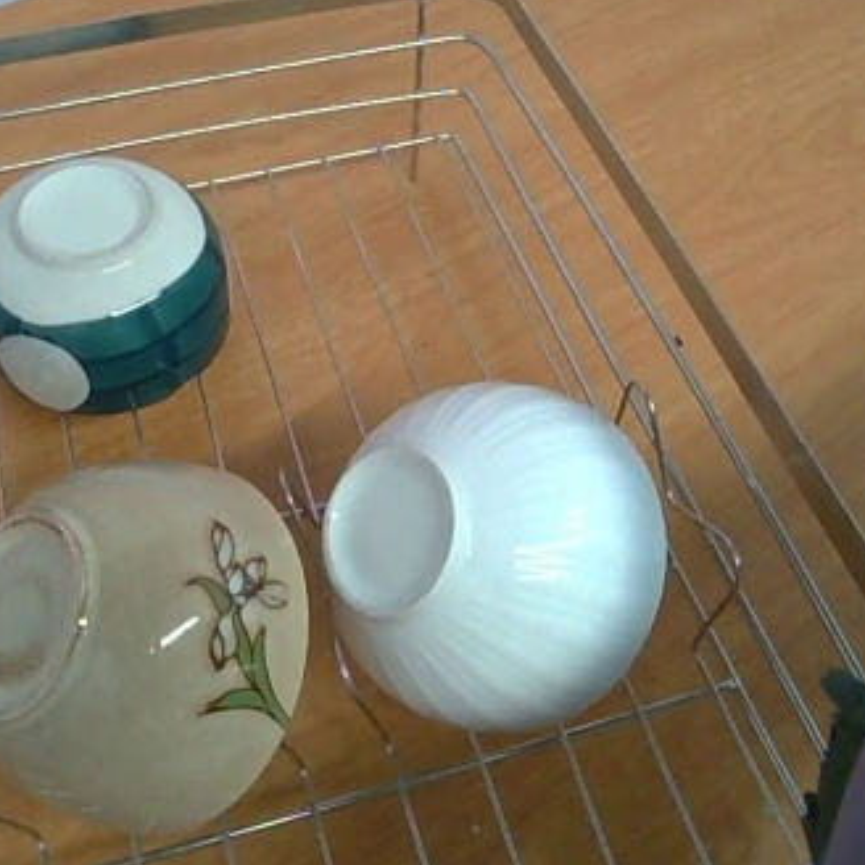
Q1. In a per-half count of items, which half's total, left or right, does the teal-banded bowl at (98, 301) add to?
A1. Left

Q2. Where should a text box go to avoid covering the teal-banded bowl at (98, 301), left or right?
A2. Right

